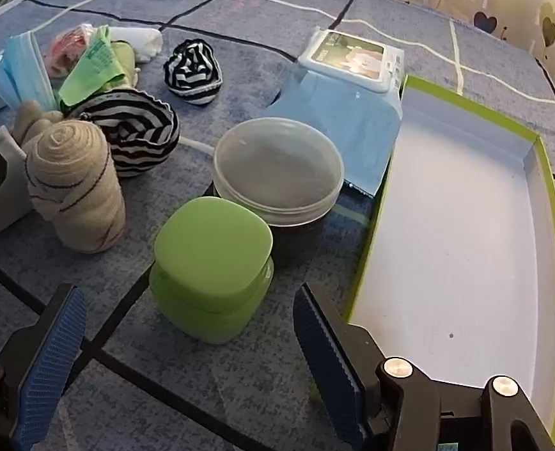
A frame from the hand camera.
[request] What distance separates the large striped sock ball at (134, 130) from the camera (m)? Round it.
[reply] 0.24 m
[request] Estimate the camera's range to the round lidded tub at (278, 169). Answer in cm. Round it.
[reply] 20 cm
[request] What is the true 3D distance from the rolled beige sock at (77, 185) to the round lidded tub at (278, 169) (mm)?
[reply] 102 mm
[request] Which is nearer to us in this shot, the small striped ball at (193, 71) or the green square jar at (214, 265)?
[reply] the green square jar
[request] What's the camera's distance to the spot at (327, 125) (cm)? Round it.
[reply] 24 cm
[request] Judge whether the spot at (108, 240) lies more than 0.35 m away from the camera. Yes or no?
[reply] no
